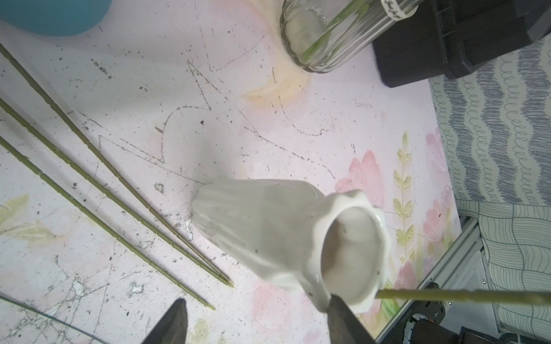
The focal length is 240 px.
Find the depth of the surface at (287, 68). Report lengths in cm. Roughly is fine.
Its depth is about 31cm.
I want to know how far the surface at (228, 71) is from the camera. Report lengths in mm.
It's about 269mm away.
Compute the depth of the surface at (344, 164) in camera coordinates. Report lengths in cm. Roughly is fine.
37cm, roughly.
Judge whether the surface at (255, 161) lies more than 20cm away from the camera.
Yes.
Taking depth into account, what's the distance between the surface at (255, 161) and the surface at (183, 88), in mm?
My estimate is 106mm.
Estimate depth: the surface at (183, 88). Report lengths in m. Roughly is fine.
It's roughly 0.24m from the lens.
